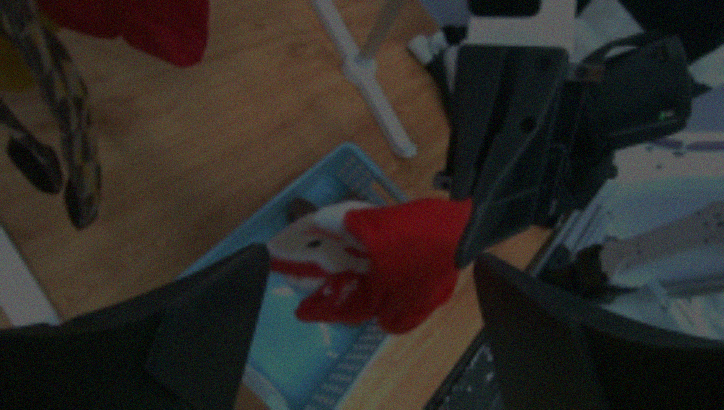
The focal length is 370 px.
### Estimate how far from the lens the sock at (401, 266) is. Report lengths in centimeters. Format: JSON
{"result_cm": 15.0}

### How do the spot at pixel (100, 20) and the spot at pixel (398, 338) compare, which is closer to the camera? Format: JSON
{"result": "spot at pixel (100, 20)"}

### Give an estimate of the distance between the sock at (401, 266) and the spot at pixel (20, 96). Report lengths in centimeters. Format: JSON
{"result_cm": 51.9}

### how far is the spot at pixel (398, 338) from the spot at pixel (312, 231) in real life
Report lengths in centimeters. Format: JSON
{"result_cm": 41.7}

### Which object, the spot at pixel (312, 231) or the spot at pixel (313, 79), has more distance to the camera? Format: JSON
{"result": "spot at pixel (313, 79)"}

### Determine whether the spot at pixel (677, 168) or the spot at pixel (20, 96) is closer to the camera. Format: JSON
{"result": "spot at pixel (677, 168)"}

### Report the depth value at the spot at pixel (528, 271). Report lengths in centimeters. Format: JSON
{"result_cm": 69.3}

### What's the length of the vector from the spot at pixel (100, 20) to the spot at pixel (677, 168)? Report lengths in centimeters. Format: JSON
{"result_cm": 50.8}

